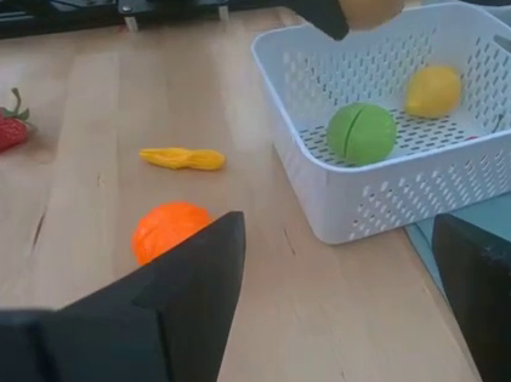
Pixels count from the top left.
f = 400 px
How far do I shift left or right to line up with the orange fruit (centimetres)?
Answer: 8.7 centimetres left
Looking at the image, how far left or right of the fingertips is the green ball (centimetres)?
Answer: 3.2 centimetres right
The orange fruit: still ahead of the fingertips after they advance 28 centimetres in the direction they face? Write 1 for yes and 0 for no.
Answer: 0
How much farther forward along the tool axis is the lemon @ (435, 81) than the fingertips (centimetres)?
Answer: 23.9 centimetres
